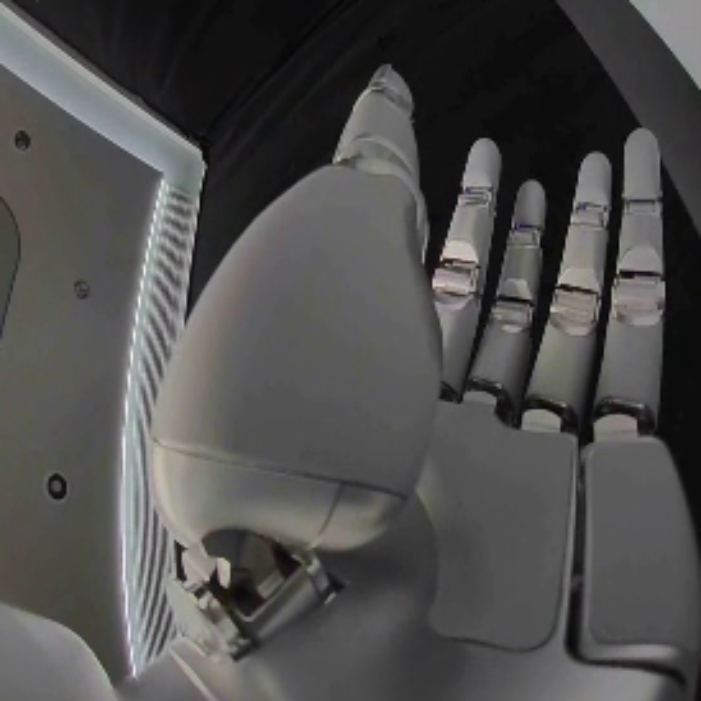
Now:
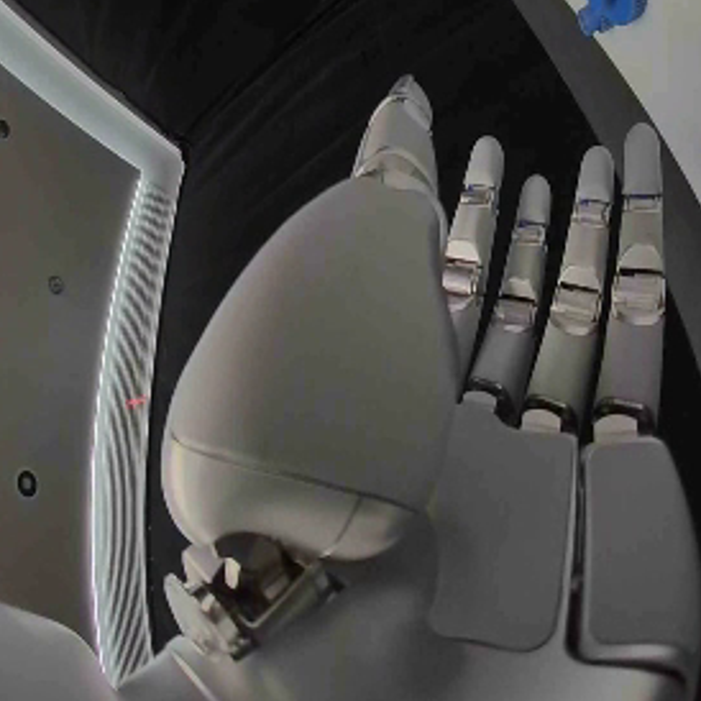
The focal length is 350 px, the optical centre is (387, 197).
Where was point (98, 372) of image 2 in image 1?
[126, 375]
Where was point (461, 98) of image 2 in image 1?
[482, 79]
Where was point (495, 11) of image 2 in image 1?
out of view
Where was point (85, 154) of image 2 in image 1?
[106, 161]
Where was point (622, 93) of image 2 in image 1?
[660, 55]
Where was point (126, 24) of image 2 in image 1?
[141, 28]
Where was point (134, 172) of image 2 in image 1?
[156, 175]
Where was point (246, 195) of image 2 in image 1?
[269, 191]
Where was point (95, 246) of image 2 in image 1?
[119, 251]
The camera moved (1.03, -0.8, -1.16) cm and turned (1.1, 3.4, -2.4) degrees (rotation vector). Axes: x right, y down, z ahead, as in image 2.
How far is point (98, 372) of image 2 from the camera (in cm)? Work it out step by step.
In image 1: (126, 375)
Lens distortion: too large to triangulate
Depth ≈ 94.4 cm
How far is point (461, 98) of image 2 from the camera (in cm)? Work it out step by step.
In image 1: (482, 79)
Lens distortion: too large to triangulate
Depth ≈ 76.0 cm
